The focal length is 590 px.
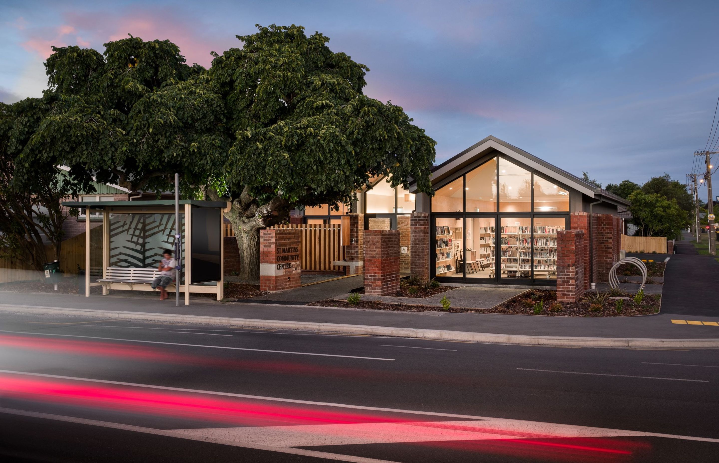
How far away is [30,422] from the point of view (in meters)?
5.98

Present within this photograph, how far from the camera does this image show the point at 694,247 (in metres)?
59.8

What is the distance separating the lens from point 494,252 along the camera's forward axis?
19.1 meters

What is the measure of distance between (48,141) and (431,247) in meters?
12.0

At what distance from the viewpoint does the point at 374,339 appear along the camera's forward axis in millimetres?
11102

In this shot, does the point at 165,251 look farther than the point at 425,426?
Yes

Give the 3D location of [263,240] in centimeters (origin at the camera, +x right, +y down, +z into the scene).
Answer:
(-287, 27, 1745)

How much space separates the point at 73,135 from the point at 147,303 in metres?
5.19

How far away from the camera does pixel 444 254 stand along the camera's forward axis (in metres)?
19.8

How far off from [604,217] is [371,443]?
18014 millimetres

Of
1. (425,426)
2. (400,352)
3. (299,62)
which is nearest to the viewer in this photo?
(425,426)

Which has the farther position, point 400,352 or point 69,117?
point 69,117

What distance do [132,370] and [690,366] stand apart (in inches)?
322

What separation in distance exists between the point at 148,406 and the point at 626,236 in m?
48.6

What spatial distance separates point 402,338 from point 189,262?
6862 millimetres

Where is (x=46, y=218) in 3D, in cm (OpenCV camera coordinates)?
(-1097, -47, 2052)

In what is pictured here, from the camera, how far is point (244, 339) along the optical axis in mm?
10984

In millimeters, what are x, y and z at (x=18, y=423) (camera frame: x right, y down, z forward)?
(-3451, 1948, 5930)

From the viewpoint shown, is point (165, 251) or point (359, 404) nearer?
point (359, 404)

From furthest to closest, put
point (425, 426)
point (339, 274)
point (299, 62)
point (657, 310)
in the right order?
point (339, 274) > point (299, 62) > point (657, 310) > point (425, 426)

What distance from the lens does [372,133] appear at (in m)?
15.6

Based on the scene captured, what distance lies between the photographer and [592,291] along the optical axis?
58.7 feet

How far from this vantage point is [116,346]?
9992mm
